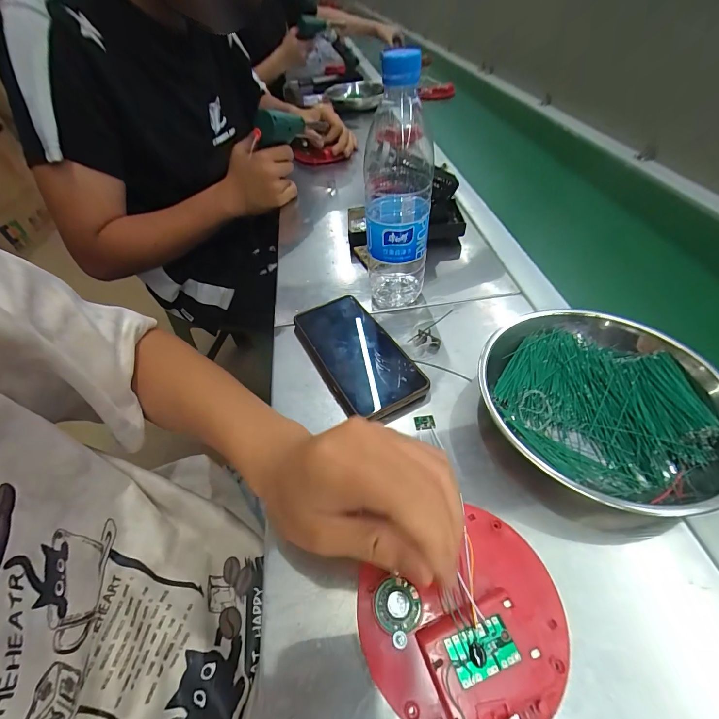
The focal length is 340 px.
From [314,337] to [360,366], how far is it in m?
0.073

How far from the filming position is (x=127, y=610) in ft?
0.888

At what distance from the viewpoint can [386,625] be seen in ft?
0.671

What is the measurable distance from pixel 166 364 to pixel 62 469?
0.368 ft

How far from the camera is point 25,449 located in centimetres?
21.2

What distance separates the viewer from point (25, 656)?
0.622 ft

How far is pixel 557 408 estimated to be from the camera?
0.292 m

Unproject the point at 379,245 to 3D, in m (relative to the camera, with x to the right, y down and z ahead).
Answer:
(0.020, -0.115, 0.343)

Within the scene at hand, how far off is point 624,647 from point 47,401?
40.7cm

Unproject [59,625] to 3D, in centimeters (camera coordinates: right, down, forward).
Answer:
(-19.4, 17.2, 22.0)

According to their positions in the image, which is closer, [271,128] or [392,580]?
[392,580]

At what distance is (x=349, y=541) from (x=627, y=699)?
175 mm

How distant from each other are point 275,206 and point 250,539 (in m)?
0.546

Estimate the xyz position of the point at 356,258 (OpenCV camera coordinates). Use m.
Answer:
(-0.005, -0.147, 0.496)

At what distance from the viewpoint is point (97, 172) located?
21.47 inches

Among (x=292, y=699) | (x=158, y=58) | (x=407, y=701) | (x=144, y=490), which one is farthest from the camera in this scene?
(x=158, y=58)

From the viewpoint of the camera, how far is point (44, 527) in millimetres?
234

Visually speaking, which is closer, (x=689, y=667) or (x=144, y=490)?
(x=689, y=667)

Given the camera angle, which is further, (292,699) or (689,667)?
(292,699)

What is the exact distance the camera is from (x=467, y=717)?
0.561 feet

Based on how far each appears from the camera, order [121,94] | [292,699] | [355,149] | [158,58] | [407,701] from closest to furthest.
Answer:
1. [407,701]
2. [292,699]
3. [121,94]
4. [158,58]
5. [355,149]

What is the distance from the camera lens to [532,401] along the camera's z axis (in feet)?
0.974

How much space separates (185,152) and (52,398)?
0.569 metres
